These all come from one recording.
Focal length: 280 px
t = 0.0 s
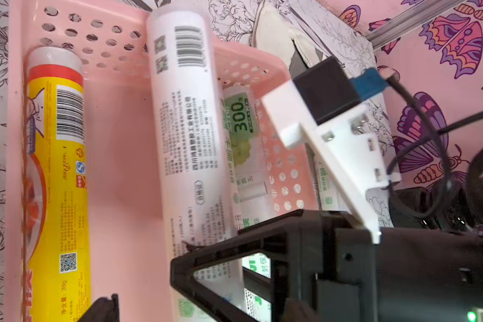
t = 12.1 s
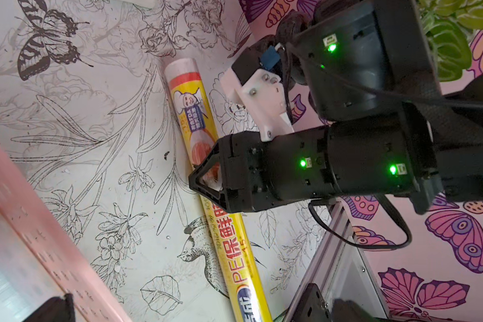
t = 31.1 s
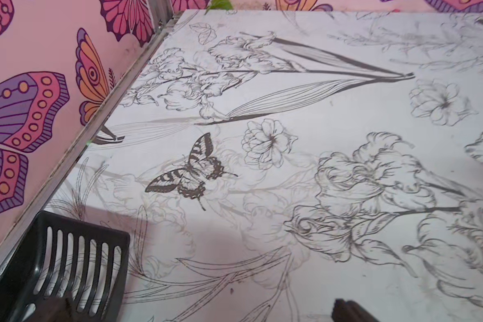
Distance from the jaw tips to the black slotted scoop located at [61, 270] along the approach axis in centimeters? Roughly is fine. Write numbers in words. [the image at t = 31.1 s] eleven centimetres
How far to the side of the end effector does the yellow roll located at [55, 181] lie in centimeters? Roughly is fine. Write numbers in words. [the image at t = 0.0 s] left ten centimetres
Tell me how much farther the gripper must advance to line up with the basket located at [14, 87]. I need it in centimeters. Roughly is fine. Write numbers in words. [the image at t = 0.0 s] nine centimetres
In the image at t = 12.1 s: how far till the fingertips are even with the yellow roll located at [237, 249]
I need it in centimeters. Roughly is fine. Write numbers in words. sixteen centimetres
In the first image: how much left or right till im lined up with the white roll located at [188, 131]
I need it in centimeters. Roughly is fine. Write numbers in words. left one centimetre
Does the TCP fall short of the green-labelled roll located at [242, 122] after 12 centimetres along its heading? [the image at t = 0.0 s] yes
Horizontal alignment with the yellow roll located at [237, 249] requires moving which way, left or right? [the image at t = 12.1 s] right
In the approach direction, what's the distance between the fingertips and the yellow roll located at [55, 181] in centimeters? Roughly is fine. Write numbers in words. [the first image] ten centimetres
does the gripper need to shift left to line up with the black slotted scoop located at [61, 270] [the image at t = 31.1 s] yes
